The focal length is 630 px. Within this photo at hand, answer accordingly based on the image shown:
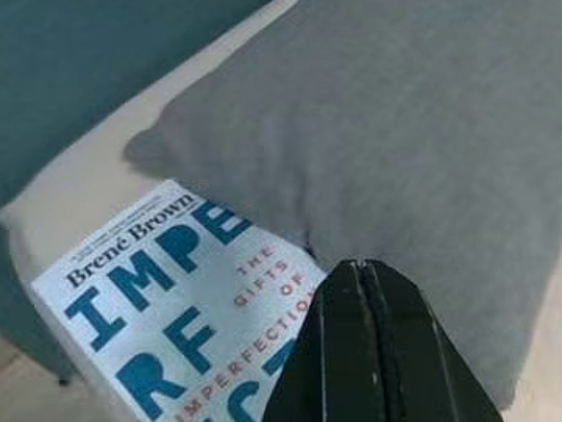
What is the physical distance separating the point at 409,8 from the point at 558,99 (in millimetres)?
106

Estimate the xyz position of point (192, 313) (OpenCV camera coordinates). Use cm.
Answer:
(-5.6, 6.5, 40.5)

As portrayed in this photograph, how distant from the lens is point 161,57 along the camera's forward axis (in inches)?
21.83

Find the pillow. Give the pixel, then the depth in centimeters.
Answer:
[465,94], 35.5 centimeters

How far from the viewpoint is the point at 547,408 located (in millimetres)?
344

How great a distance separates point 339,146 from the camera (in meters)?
0.353

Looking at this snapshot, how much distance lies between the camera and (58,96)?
1.660ft

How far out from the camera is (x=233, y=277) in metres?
0.415

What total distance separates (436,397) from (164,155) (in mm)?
366

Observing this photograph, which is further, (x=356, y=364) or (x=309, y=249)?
(x=309, y=249)

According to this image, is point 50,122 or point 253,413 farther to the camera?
point 50,122

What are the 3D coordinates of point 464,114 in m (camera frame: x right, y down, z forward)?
(0.103, -0.054, 0.349)

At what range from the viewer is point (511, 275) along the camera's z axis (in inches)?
12.67

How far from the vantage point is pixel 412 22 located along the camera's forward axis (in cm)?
38.3

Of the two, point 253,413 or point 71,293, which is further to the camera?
point 71,293

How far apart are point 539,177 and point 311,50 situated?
153 mm

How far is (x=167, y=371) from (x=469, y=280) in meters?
0.187

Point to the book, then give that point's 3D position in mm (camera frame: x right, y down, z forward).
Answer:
[186,332], at (-59, 75, 398)

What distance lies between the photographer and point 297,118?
367mm
